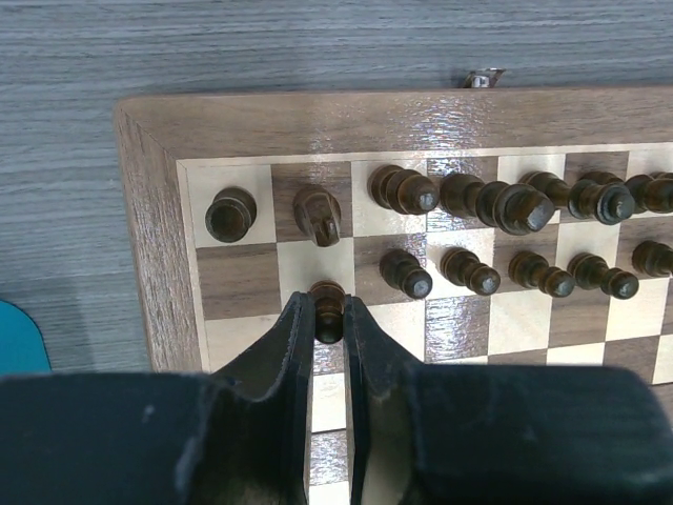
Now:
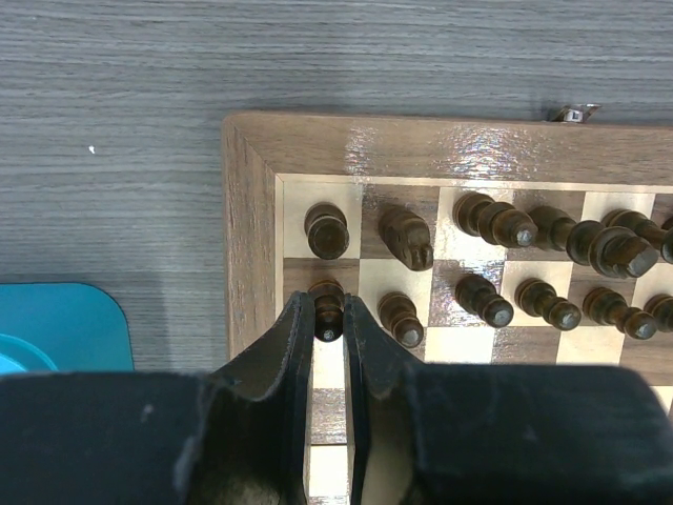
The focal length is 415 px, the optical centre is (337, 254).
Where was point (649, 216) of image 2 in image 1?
[561, 176]
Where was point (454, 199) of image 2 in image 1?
[367, 173]
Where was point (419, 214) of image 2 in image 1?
[330, 190]
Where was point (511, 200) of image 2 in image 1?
[426, 170]
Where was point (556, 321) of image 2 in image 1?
[477, 287]
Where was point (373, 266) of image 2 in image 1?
[292, 249]
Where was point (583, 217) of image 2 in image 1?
[498, 182]
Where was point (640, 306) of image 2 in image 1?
[563, 266]
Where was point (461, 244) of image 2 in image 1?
[379, 219]
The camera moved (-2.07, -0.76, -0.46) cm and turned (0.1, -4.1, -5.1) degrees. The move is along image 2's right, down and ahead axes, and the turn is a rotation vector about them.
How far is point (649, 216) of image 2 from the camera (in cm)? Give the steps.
Same point in image 1: (561, 176)
Lens distortion: small
Corrected for the turn = (561, 176) rotated by (-0.1, 4.1, 5.1) degrees = (607, 196)
Disparity in x = 607 - 649 = -42 px
Pixels from centre = 607 - 337 = 270 px
Depth = (focal length × move right - pixels from centre × move ahead) / disparity = (415 × (-2.07) - 270 × (-0.46)) / (-42) = (-859.05 - (-124.2)) / (-42) = -734.85 / (-42) = 17.5 cm
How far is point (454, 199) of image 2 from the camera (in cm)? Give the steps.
Same point in image 1: (367, 173)
Lens distortion: small
Corrected for the turn = (367, 173) rotated by (-0.1, 4.1, 5.1) degrees = (404, 177)
Disparity in x = 404 - 454 = -50 px
Pixels from centre = 404 - 337 = 67 px
Depth = (focal length × move right - pixels from centre × move ahead) / disparity = (415 × (-2.07) - 67 × (-0.46)) / (-50) = (-859.05 - (-30.82)) / (-50) = -828.23 / (-50) = 16.6 cm
